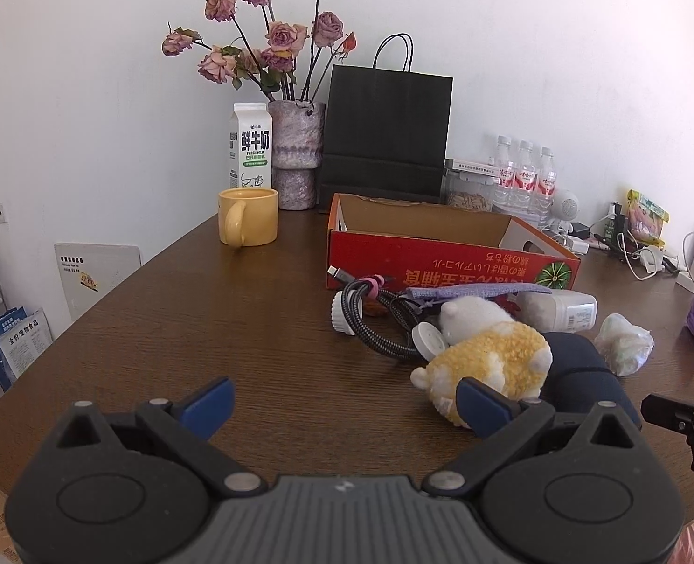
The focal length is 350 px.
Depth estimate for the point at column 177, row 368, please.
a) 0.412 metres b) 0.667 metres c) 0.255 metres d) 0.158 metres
c) 0.255 metres
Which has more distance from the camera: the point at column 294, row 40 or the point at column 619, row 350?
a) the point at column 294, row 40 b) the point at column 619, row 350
a) the point at column 294, row 40
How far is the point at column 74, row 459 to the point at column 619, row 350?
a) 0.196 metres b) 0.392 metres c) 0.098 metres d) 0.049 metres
b) 0.392 metres
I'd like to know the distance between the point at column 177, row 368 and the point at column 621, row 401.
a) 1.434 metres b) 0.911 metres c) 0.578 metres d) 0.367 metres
d) 0.367 metres
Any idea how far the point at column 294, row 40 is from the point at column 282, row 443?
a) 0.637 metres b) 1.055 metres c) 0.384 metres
a) 0.637 metres
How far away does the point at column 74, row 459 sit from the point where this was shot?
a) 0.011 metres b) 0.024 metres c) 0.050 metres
c) 0.050 metres
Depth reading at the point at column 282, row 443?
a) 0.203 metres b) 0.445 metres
a) 0.203 metres
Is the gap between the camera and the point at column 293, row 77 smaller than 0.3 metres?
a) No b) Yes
a) No
